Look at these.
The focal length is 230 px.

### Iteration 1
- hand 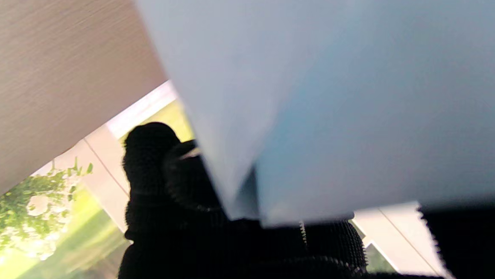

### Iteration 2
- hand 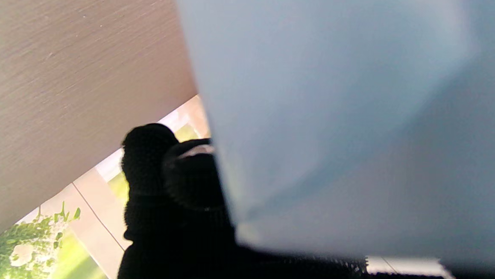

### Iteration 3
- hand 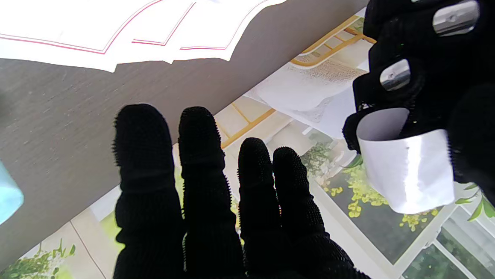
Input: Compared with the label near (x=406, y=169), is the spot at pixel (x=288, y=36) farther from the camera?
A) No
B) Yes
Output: B
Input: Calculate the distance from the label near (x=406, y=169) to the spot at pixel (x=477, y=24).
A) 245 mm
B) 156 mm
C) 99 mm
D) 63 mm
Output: D
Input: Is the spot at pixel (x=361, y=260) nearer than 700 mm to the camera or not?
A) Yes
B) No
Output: A
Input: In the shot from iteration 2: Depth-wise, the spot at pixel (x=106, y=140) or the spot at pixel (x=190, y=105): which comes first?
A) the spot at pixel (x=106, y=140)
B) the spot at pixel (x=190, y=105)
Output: A
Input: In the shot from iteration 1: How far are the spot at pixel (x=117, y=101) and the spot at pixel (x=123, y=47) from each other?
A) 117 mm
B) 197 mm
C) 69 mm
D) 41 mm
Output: A
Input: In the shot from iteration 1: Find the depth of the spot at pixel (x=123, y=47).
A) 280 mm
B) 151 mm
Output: A
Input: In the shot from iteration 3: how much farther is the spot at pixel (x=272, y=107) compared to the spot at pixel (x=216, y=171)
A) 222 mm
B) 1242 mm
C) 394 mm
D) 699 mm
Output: C
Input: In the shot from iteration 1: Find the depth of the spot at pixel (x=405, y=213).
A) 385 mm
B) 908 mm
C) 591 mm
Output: A
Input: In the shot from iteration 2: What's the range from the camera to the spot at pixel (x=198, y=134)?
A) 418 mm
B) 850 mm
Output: A
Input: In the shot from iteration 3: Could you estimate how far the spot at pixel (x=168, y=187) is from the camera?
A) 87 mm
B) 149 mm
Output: A
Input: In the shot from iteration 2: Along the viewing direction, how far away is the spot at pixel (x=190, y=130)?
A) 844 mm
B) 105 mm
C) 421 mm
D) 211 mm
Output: C
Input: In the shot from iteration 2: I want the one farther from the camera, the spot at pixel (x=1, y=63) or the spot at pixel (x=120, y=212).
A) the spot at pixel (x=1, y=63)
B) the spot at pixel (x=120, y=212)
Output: B
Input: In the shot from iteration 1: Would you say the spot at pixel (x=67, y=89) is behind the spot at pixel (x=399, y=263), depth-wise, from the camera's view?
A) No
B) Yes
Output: A
